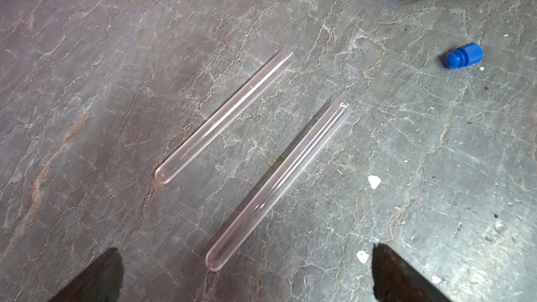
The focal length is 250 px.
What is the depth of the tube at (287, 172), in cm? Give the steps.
True size: about 15.9 cm
Endpoints: (208, 267), (346, 102)
Apparent size = sqrt((346 - 208)^2 + (267 - 102)^2) = 215 px
Distance from the camera = focal length * true size / apparent size = 250 * 15.9 / 215 = 18.5 cm
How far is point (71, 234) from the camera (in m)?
0.20
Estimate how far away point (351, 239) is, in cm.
17.3
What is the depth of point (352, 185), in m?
0.18
